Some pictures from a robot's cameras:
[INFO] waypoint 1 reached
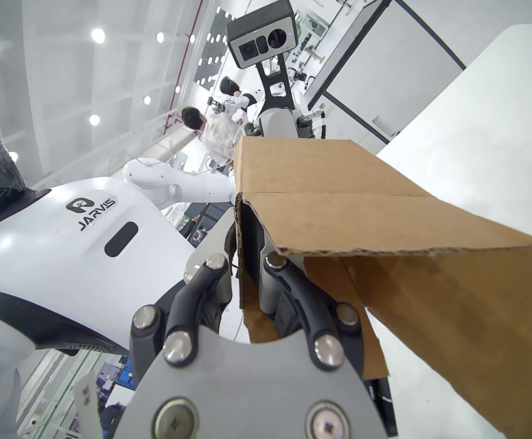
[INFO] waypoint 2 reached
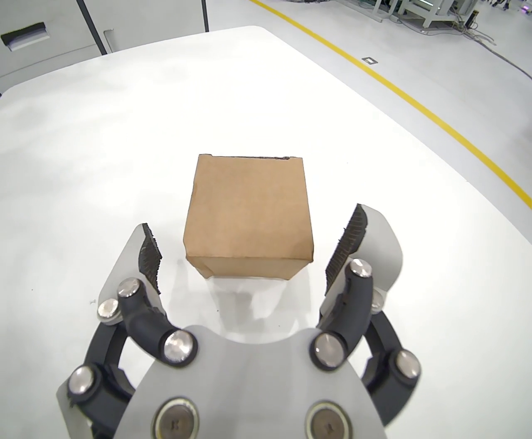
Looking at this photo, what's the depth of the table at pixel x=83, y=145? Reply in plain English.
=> The distance from the camera to the table at pixel x=83, y=145 comes out to 27.4 centimeters.
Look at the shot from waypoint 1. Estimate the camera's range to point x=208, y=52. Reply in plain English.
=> From where the picture was taken, point x=208, y=52 is about 553.3 centimeters away.
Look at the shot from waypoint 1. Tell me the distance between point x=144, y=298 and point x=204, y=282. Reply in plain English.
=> The actual distance between point x=144, y=298 and point x=204, y=282 is close to 30.4 centimeters.
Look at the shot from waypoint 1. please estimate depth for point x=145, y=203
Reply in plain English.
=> The depth of point x=145, y=203 is 38.9 centimeters.
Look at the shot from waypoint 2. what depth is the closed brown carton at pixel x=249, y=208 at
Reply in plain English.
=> The camera is separated from the closed brown carton at pixel x=249, y=208 by 13.3 centimeters.
